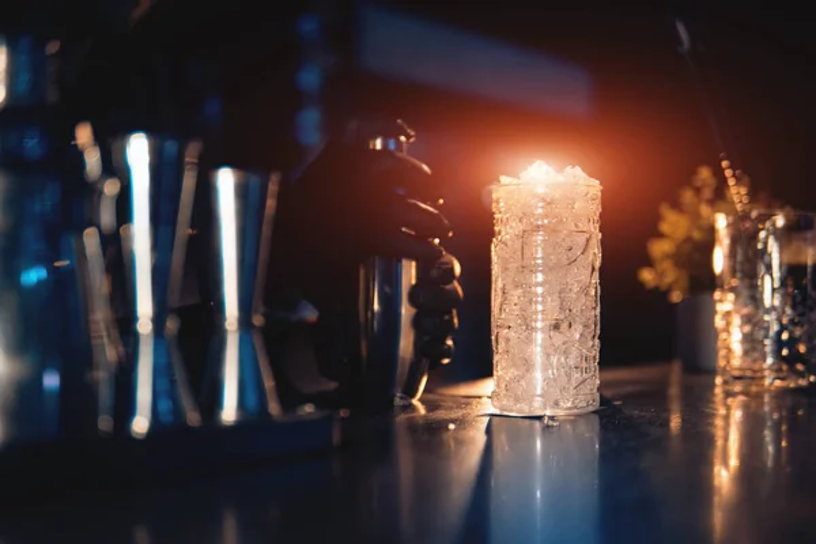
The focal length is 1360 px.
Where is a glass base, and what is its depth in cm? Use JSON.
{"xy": [546, 405], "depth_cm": 86.8}
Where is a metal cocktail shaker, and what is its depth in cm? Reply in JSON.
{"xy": [389, 316], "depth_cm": 89.5}
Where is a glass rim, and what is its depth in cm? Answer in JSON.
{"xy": [541, 185], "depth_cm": 86.6}
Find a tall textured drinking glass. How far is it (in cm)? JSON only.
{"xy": [547, 293], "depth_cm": 86.9}
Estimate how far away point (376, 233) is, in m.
0.887
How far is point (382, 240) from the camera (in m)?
0.889
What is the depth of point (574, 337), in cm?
86.6
